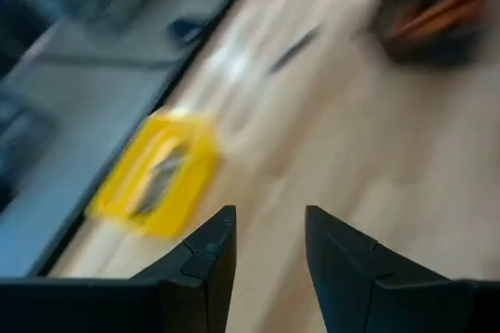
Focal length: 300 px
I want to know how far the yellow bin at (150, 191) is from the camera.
40.2 cm
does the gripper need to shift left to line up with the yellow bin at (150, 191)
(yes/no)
yes
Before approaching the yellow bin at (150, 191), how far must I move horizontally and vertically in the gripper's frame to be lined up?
left by 14.0 cm, then down by 10.9 cm
